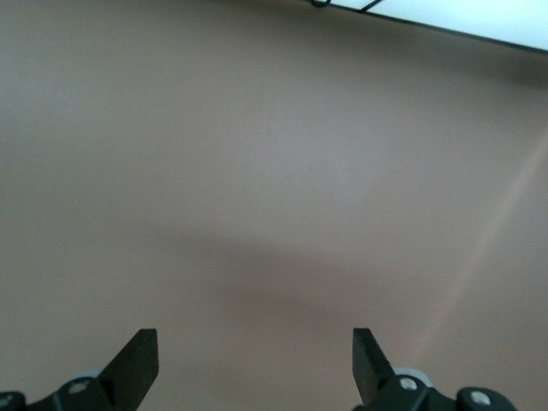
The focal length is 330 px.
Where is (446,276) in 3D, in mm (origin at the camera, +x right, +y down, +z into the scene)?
(288, 113, 559)

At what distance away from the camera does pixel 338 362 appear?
1.899 ft

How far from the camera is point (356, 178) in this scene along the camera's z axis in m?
0.562

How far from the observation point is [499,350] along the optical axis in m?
0.558

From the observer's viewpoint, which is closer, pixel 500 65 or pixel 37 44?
pixel 500 65

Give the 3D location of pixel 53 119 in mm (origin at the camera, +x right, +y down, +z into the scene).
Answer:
(-404, -163, 595)

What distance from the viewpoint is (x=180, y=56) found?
0.574 metres

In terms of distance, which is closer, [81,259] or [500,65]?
[500,65]

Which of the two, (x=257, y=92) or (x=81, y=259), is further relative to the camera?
(x=81, y=259)

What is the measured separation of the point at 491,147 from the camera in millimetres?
544

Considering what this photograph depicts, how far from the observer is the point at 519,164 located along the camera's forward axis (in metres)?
0.542

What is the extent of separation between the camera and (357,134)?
1.833 ft

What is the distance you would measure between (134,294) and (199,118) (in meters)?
0.337

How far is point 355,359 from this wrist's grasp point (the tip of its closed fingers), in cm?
4.9

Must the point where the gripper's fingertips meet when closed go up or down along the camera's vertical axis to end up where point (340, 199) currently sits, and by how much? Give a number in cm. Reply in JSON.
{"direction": "up", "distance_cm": 7.8}

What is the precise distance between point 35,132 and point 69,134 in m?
0.066

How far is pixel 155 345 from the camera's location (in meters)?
0.152

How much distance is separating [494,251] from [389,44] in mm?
387

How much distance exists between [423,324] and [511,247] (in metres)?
0.195

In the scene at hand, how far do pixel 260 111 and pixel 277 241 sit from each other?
0.740 feet

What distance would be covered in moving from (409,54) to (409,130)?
126 mm

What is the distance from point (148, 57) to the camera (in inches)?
22.74

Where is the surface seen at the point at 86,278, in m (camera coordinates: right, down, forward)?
(-0.350, 0.128, 0.605)

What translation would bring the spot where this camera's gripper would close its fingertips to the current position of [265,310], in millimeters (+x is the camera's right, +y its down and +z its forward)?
(-10, 116, 420)

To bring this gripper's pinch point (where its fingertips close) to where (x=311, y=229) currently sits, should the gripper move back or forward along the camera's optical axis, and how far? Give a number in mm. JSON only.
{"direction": "forward", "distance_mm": 407}
